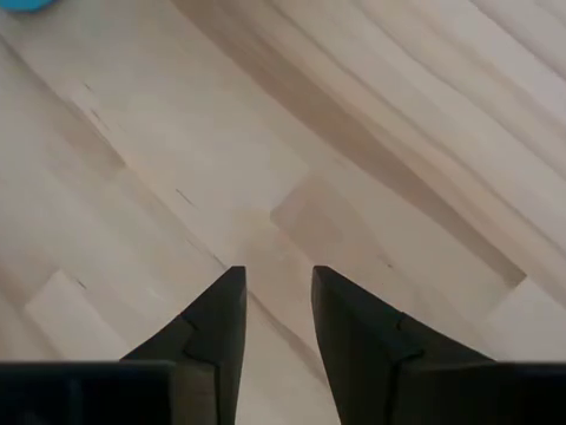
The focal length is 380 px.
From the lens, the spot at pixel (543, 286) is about 11 inches away.
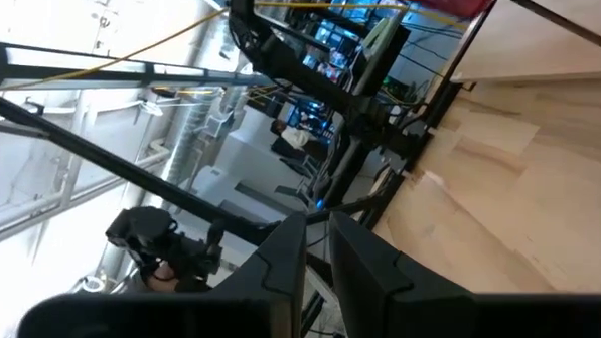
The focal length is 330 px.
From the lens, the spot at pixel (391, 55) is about 44 inches away.
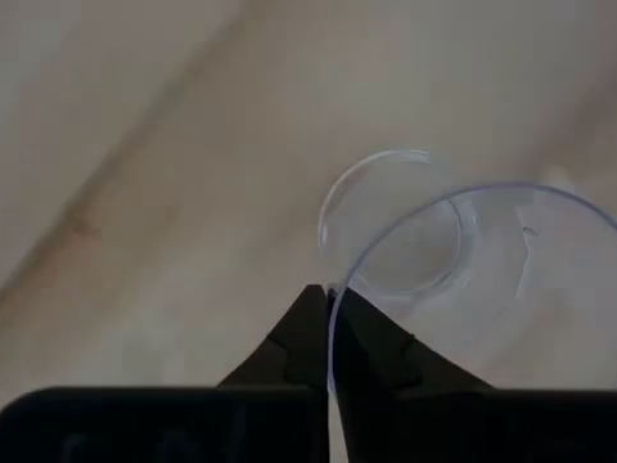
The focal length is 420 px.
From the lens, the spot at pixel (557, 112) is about 7 inches away.
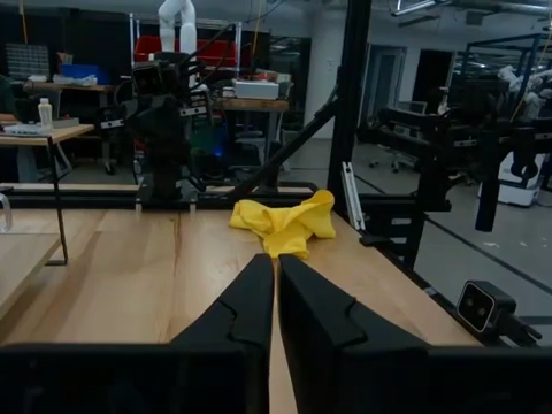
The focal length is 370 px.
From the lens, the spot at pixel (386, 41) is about 198 inches away.
